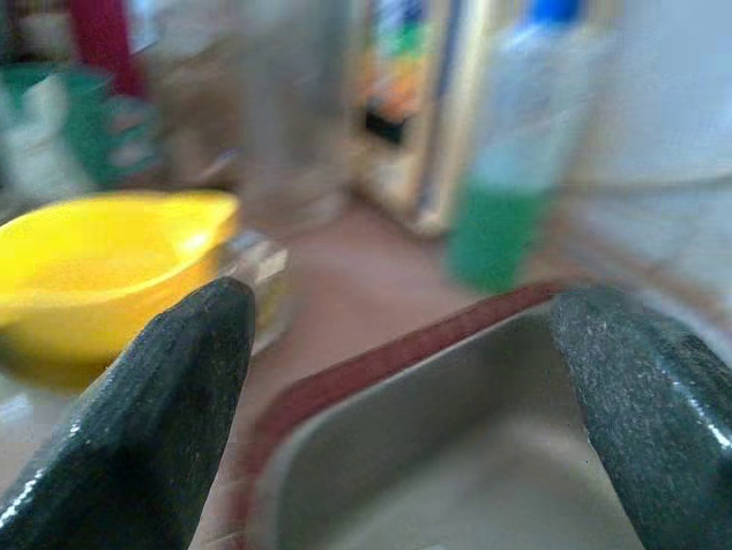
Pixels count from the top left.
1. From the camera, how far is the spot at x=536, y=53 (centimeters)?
25.5 centimeters
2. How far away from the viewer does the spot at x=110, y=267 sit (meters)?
0.260 meters
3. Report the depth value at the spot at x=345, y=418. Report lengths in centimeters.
26.0 centimeters
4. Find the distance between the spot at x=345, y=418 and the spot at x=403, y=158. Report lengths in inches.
8.1 inches
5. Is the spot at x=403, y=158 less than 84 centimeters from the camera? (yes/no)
yes
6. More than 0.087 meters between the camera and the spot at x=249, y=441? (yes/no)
yes
